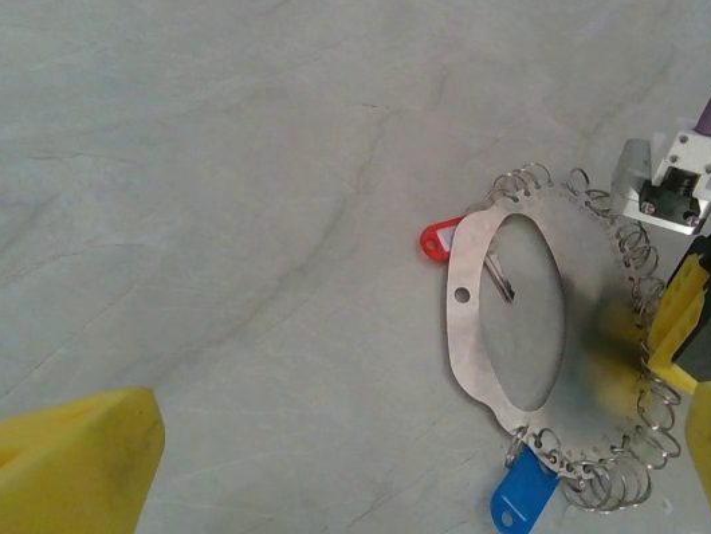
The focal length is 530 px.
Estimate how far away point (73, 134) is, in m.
0.29
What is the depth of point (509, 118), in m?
0.37
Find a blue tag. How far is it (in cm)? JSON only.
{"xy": [521, 499], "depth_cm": 24.4}
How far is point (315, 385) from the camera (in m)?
0.26
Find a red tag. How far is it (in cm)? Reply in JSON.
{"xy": [436, 239], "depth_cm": 30.7}
